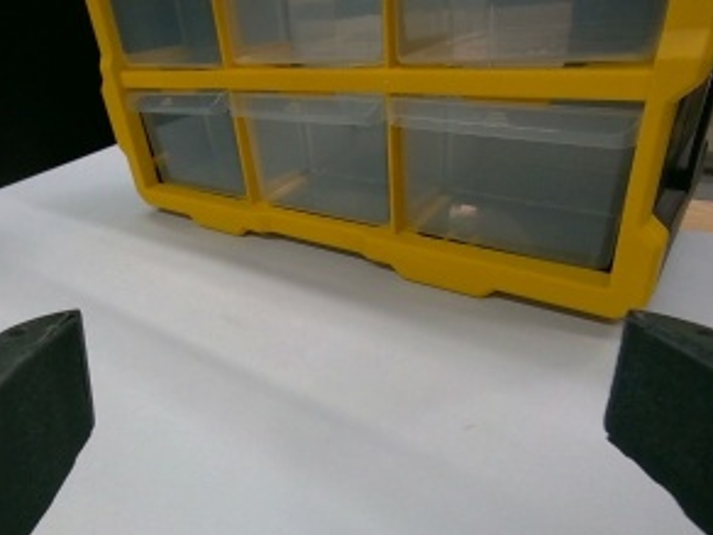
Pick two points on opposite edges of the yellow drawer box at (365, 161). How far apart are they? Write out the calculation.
Actual size ≈ 39.2 cm
Edge pixels: (130, 161), (699, 161)
Size in pixels = 699 - 130 = 569 px
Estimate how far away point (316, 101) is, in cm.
30.5
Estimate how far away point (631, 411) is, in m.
0.085
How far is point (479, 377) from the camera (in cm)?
24.0
